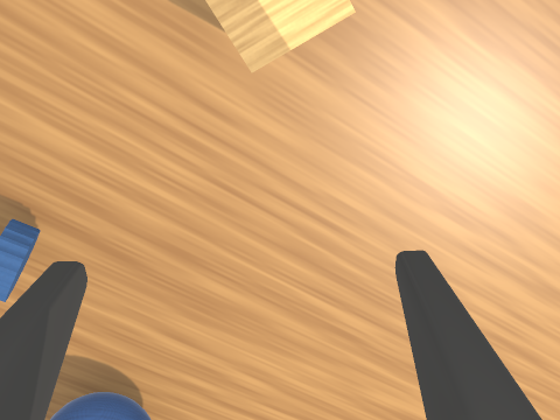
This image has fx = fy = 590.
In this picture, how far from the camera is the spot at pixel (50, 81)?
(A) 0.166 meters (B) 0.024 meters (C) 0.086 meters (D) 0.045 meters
A
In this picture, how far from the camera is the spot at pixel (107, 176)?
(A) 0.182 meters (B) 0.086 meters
A
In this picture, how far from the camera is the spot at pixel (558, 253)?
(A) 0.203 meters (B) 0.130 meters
A
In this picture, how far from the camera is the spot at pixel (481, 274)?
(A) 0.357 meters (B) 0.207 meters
B
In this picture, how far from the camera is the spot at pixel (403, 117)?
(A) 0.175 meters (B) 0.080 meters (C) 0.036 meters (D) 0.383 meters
A
